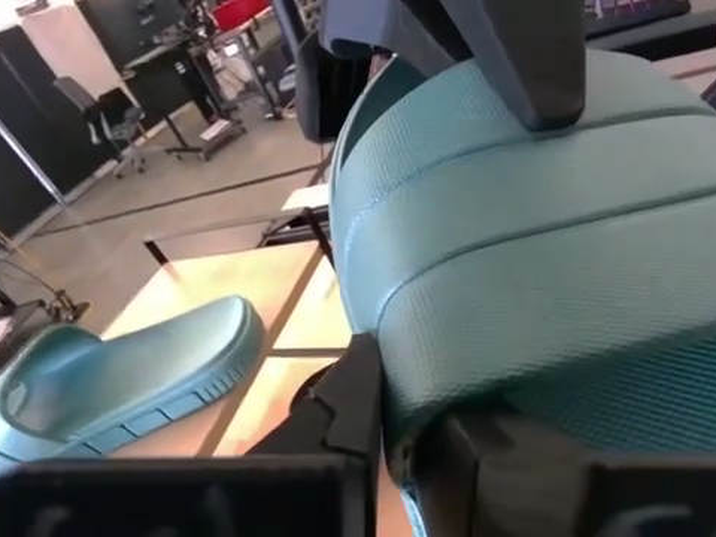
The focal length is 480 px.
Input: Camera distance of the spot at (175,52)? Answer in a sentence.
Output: The spot at (175,52) sits about 426.2cm away.
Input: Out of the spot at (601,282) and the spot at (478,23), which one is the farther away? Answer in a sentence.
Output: The spot at (478,23) is further.
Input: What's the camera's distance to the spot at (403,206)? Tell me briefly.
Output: 10.4cm.
